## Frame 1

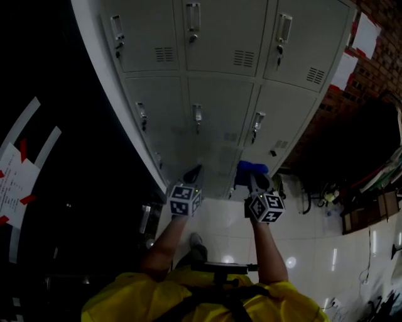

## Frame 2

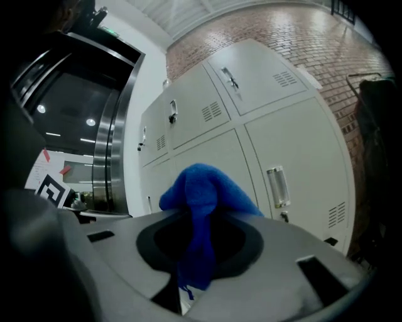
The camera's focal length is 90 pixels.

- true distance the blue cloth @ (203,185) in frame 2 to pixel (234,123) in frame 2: 253 millimetres.
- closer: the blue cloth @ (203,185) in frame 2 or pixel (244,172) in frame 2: The blue cloth @ (203,185) in frame 2.
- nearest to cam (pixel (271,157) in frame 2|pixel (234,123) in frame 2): Pixel (271,157) in frame 2.
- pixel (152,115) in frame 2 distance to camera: 543 millimetres.
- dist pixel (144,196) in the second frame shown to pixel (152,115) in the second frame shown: 512 millimetres.
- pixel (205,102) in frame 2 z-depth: 338 millimetres.
